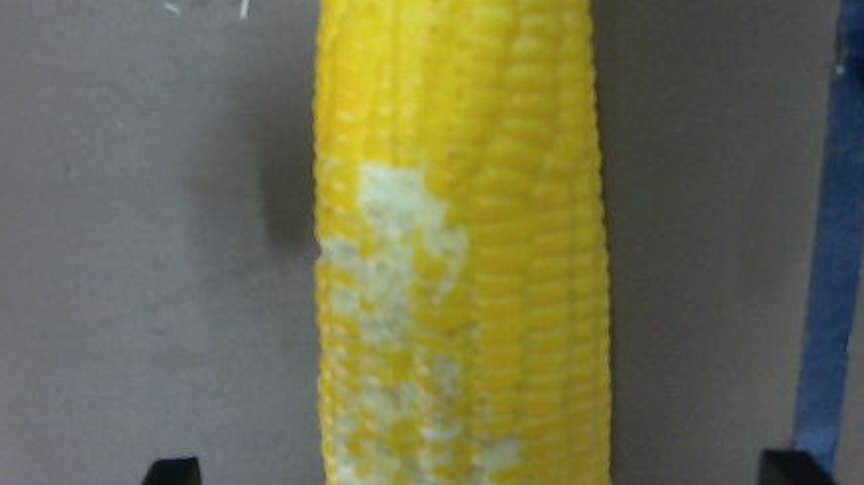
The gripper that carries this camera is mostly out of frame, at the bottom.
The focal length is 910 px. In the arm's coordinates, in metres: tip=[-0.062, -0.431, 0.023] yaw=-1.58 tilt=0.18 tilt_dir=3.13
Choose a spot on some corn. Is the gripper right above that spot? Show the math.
Corn: at (464, 383)
Where the gripper would land: (472, 477)
Error right in the image: about -0.002 m
Error up in the image: about 0.027 m
Image right, in the arm's axes = (cos(yaw), sin(yaw)) = (cos(-1.58), sin(-1.58)) = (-0.009, -1.000)
Image up, in the arm's axes = (-sin(yaw), cos(yaw)) = (1.000, -0.009)
Move = error right * image right + error up * image up = -0.002 * (-0.009, -1.000) + 0.027 * (1.000, -0.009) = (0.027, 0.002) m
Goal = tip + move = (-0.062, -0.431) + (0.027, 0.002) = (-0.035, -0.429) m
Distance to move = sqrt(0.027^2 + 0.002^2) = 0.027 m
Lined up (within 0.02 m)? 0.027 >= 0.02, so no
